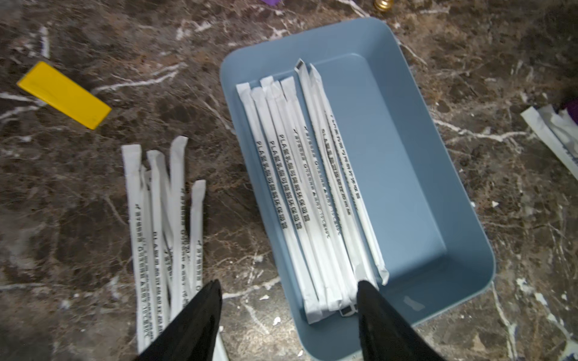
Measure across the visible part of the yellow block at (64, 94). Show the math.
Real size ≈ 3.0 cm
Endpoints: (56, 109), (73, 81)
Size in the image = √((73 − 56)² + (109 − 81)²) = 33 px
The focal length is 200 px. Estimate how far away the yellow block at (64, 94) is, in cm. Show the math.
Distance = focal length × real size ÷ size in the image = 200 × 3.0 ÷ 33 = 18.2 cm
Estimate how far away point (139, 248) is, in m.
0.187
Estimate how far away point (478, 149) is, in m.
0.243
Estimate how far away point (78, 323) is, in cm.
18.4
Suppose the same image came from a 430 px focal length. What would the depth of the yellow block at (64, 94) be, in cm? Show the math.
Distance = focal length × real size ÷ size in the image = 430 × 3.0 ÷ 33 = 39.1 cm
